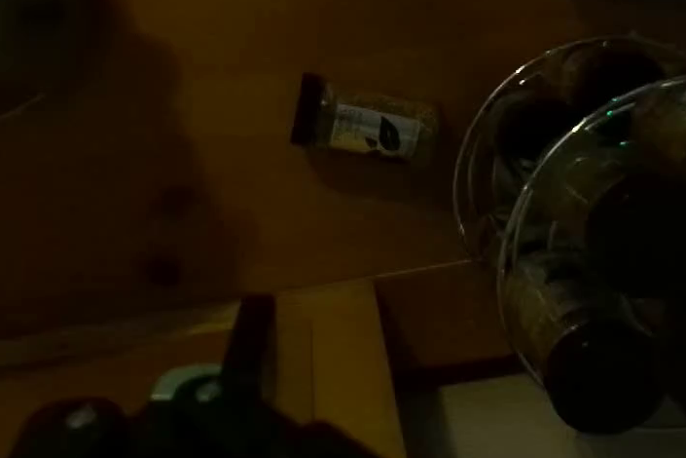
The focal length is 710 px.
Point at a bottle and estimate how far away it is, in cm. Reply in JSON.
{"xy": [586, 351], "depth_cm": 27.9}
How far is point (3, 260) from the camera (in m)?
0.502
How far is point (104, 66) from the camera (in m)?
0.454
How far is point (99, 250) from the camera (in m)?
0.500
